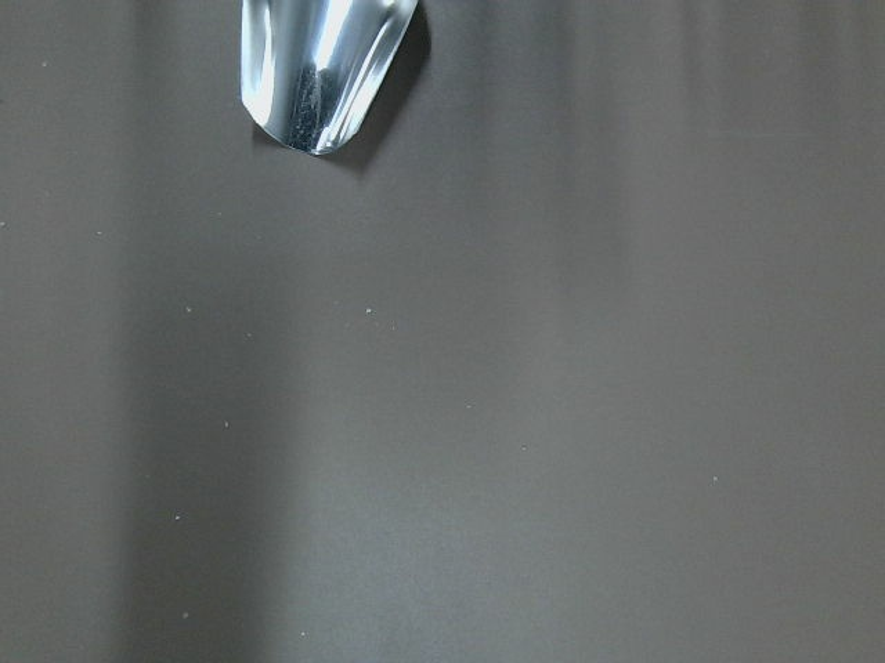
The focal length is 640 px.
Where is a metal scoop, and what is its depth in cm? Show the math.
Pixel: (318, 55)
Endpoints: (241, 77), (383, 77)
Size in pixels = 383 − 241 = 142 px
True size ≈ 8.0 cm
Depth = focal length × true size / size in pixels = 640 × 8.0 / 142 = 36.1 cm
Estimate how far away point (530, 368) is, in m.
0.374
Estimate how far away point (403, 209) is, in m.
0.373
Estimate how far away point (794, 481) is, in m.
0.377
